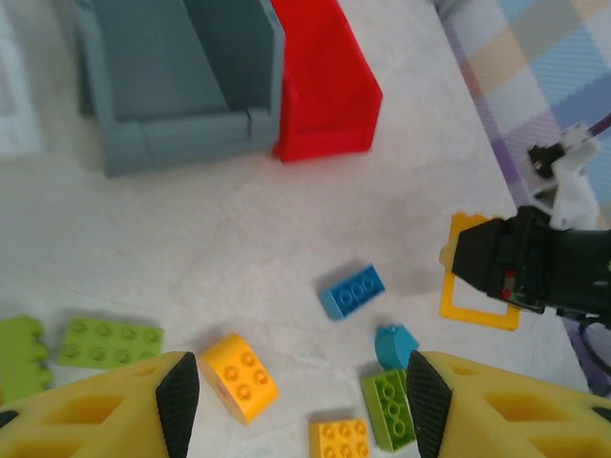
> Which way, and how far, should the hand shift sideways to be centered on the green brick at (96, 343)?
Left: 5.5 inches.
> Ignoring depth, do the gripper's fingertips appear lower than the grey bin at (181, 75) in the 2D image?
Yes.
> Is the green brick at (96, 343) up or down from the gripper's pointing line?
Down.
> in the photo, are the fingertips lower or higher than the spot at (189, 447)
Higher.
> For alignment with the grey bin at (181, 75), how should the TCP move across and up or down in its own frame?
Left: 4.8 inches / up: 1.9 inches.
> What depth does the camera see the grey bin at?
15.0 inches.
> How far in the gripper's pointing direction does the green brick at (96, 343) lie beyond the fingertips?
5.0 inches.
